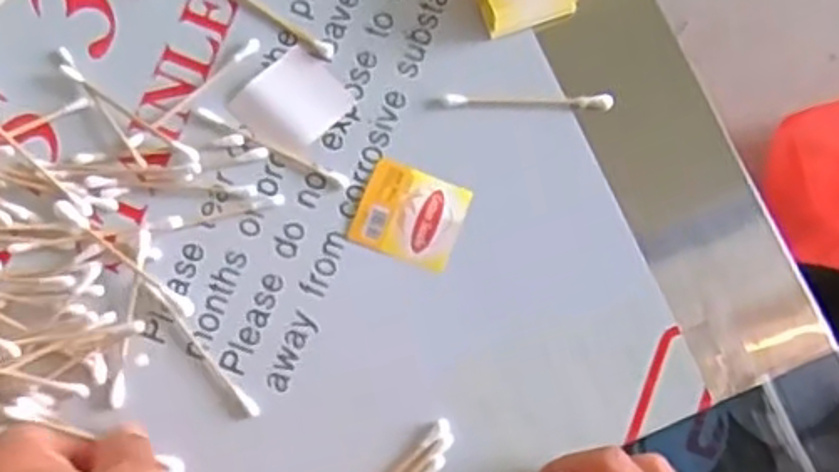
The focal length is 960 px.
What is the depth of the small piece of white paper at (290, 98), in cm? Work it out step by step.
Endpoints: (253, 132), (328, 63)
Real size ≈ 4.5 cm
Apparent size = √((328 - 253)² + (132 - 63)²) = 102 px
Depth = focal length · real size / apparent size = 960 · 4.5 / 102 = 42.4 cm
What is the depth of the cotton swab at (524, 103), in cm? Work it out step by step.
Endpoints: (436, 101), (614, 101)
Real size ≈ 7.8 cm
Apparent size = 614 - 436 = 178 px
Depth = focal length · real size / apparent size = 960 · 7.8 / 178 = 42.1 cm
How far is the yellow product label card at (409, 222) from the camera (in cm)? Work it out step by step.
Endpoints: (360, 196), (458, 235)
Real size ≈ 4.5 cm
Apparent size = √((458 - 360)² + (235 - 196)²) = 105 px
Depth = focal length · real size / apparent size = 960 · 4.5 / 105 = 41.1 cm
